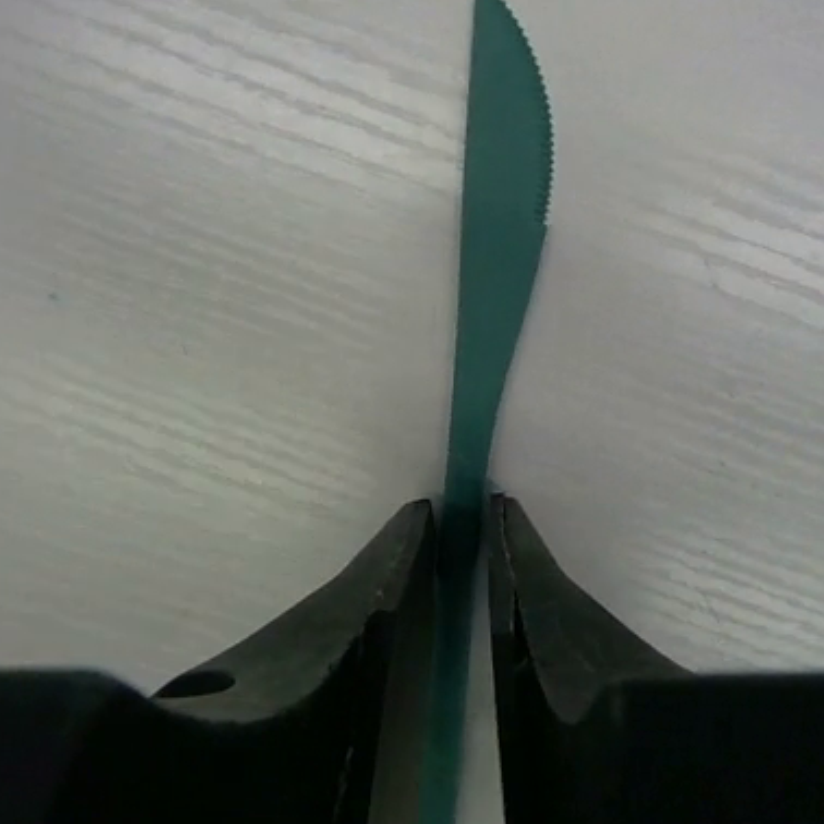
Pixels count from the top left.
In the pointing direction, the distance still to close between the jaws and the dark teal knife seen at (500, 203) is 3.2 centimetres.
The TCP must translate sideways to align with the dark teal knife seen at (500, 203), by 0.7 centimetres to the right.
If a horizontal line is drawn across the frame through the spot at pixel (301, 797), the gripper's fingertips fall above it.
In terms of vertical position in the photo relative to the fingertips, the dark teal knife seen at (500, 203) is further up.
